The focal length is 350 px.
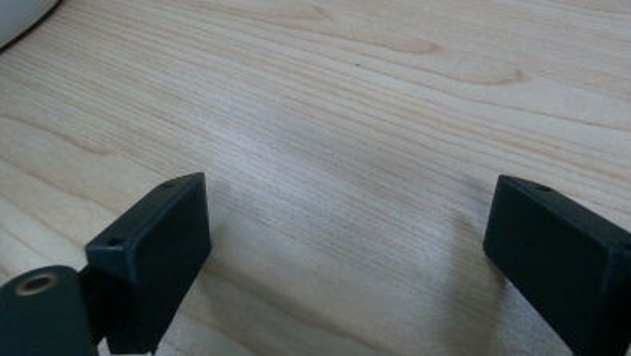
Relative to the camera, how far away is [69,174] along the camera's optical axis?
0.111 meters

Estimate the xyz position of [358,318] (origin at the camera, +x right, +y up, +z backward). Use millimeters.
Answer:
(11, -37, -92)

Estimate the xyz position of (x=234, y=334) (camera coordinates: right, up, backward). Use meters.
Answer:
(-0.021, -0.041, -0.090)

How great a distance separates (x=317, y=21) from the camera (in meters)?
0.146

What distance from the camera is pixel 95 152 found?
0.115 metres

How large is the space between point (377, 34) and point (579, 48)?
8.1cm

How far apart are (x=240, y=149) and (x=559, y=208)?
0.089 m

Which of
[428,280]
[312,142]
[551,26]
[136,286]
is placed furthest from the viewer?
[551,26]

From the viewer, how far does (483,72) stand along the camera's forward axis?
0.133 m

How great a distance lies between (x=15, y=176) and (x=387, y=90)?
12.9cm

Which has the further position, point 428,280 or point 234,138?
point 234,138

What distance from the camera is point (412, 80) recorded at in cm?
13.1

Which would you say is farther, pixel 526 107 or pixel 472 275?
pixel 526 107

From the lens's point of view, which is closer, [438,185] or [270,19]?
[438,185]

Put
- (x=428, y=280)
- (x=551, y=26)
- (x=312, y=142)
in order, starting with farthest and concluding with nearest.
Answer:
(x=551, y=26) → (x=312, y=142) → (x=428, y=280)

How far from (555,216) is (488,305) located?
3.7cm

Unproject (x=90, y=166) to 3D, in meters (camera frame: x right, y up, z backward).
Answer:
(-0.074, 0.004, -0.113)

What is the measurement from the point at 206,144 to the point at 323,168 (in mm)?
40

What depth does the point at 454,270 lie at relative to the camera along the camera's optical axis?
3.86 inches

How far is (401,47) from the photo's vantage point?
0.139 m

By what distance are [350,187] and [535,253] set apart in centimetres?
5.3

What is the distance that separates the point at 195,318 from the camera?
0.301ft

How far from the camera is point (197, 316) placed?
0.092 meters
